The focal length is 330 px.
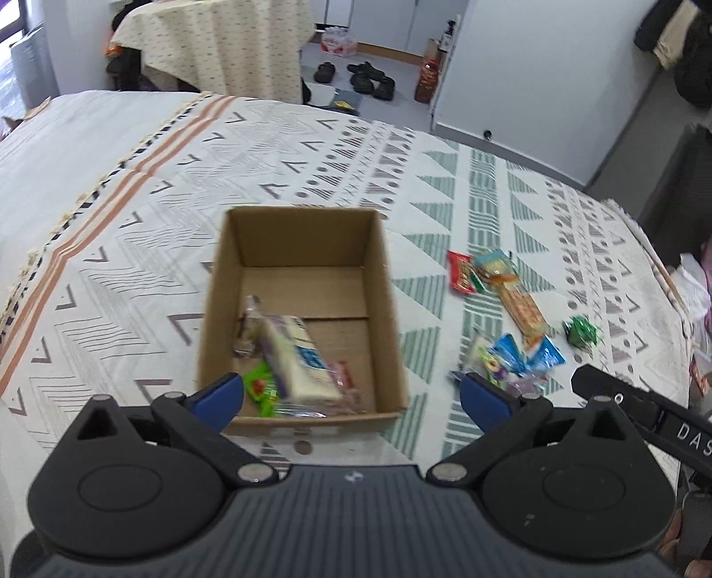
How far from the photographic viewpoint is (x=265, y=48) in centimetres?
66.9

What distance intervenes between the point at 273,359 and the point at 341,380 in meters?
0.070

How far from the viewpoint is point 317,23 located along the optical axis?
2391 millimetres

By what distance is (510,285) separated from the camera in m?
0.407

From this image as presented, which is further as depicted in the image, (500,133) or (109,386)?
(500,133)

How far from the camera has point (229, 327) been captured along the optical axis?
1.010 feet

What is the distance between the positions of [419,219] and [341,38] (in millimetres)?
2342

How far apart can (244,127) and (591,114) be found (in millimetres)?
1583

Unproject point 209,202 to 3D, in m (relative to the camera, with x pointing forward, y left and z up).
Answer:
(0.448, 0.213, 0.140)

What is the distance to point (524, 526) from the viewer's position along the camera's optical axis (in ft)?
0.135

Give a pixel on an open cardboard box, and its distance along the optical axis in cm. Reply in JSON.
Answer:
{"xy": [378, 311], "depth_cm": 31.3}

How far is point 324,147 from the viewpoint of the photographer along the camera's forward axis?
571 mm

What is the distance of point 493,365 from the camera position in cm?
31.1

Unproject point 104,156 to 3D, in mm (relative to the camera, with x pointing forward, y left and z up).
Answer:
(491, 507, 286)

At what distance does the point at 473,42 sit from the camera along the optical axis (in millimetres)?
1104

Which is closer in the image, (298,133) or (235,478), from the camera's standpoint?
(235,478)

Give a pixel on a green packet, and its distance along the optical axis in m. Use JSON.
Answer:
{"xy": [260, 394], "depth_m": 0.286}

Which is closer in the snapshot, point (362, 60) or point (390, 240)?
point (390, 240)

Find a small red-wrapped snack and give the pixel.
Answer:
(345, 378)

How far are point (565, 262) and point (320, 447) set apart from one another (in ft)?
1.564
